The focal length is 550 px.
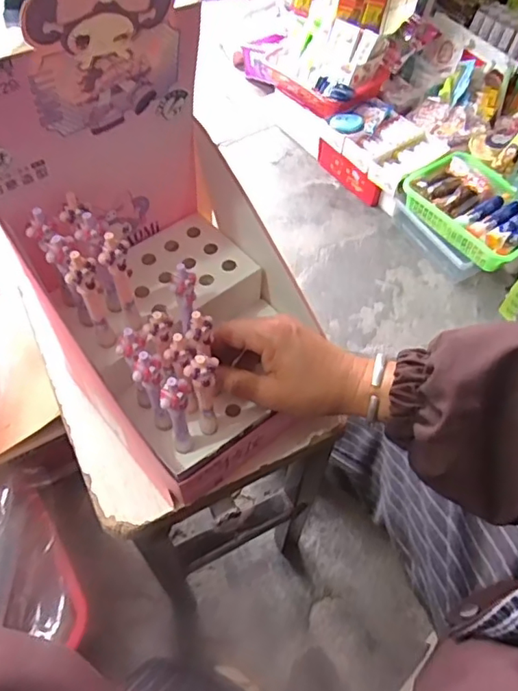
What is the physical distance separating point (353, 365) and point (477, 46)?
46.65 inches

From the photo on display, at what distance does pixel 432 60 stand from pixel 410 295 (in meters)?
0.630

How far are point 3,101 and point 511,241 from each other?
947 mm

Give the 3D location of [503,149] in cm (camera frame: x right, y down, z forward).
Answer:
(50.8, -40.7, 112.7)

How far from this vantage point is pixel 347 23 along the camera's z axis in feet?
3.862

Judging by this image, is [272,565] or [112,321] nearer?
[112,321]

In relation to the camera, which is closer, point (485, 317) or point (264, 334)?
point (264, 334)

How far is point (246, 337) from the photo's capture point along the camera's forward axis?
405 mm

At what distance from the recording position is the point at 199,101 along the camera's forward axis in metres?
2.087

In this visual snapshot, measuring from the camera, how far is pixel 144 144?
41.7 cm

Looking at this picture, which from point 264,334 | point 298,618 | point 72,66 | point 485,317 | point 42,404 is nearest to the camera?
point 72,66

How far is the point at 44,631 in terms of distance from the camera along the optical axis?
1.626 feet

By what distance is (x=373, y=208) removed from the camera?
1244 millimetres

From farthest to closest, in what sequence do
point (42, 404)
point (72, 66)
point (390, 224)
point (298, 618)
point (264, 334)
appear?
point (390, 224) → point (298, 618) → point (42, 404) → point (264, 334) → point (72, 66)

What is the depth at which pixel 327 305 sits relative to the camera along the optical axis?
3.651 ft

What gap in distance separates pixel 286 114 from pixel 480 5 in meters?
0.488

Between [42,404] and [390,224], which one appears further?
[390,224]

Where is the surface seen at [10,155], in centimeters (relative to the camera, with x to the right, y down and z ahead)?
(-16.0, -12.3, 34.6)

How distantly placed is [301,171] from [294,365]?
1014 millimetres

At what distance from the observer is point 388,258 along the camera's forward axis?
3.843 feet

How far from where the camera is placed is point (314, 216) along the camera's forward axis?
124.2cm

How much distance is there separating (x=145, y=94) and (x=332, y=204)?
0.925 meters

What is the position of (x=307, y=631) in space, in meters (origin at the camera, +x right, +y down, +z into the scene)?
(0.067, 0.399, 0.775)
